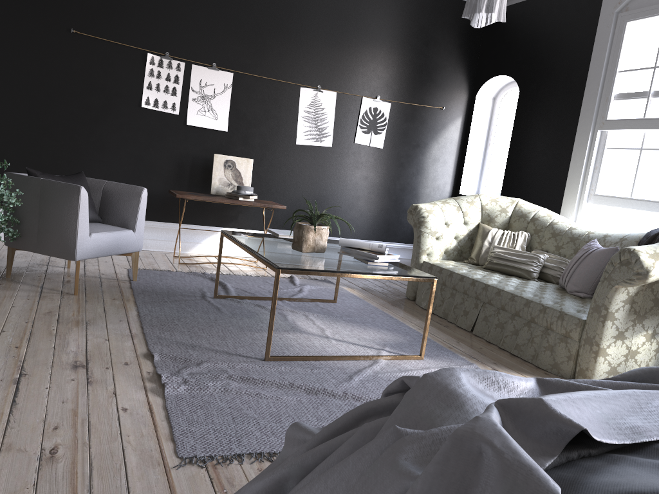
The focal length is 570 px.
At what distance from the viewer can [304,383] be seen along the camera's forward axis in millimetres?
2981

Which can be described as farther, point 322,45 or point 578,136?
point 322,45

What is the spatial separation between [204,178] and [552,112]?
13.0ft

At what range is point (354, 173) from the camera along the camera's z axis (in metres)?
7.18

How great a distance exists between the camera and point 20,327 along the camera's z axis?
333 centimetres

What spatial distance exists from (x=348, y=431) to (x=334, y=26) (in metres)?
6.24

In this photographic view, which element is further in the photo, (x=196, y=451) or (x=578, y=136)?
(x=578, y=136)

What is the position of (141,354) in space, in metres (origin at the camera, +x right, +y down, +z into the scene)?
(-1.04, 0.53, 3.17)

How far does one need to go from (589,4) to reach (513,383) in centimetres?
589

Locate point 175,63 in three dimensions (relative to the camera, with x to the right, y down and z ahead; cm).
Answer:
(-165, -209, 611)

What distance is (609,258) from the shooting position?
4321 millimetres

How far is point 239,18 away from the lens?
6.27m

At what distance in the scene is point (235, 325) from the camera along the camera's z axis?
3.95m

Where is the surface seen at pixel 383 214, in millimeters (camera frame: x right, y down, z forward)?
(711, -574, 7460)

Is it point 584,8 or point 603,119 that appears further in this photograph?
point 584,8

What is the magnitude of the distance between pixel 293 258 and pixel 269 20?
153 inches

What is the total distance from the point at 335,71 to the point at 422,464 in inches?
251

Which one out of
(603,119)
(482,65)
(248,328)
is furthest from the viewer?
(482,65)

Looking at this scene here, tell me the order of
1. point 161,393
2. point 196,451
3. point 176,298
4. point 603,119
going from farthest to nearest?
1. point 603,119
2. point 176,298
3. point 161,393
4. point 196,451

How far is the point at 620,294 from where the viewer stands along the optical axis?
352 centimetres

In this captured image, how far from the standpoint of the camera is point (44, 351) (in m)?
3.01

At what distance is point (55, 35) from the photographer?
5.62 m

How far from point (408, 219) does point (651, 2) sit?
293cm
